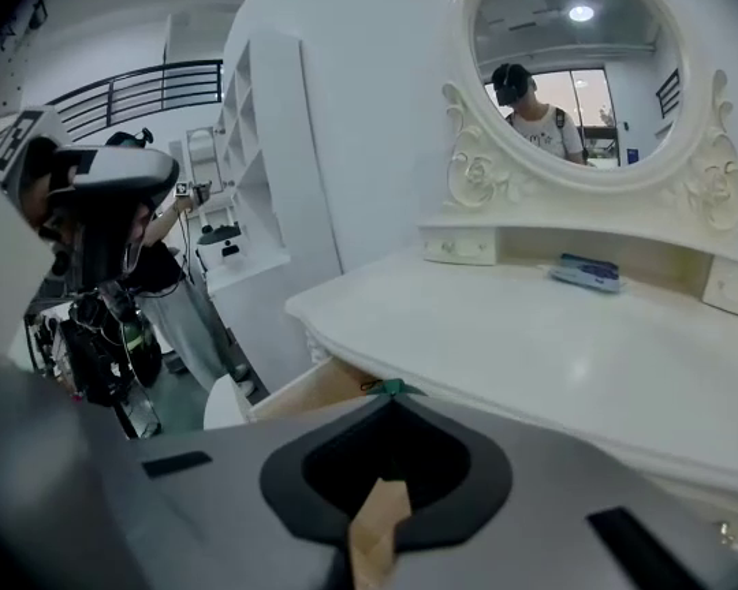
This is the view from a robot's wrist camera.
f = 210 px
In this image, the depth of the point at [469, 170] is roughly 38.9 cm.
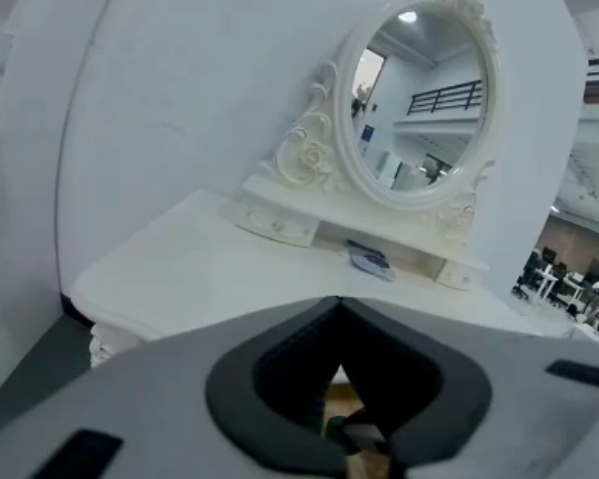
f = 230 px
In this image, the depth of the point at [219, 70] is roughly 48.6 cm.
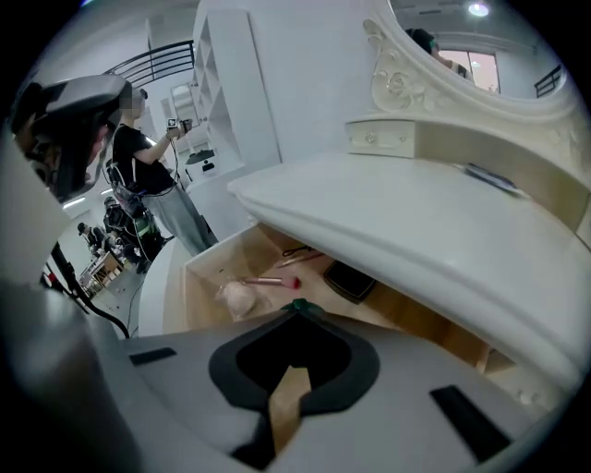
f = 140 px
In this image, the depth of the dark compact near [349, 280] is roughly 17.4 cm.
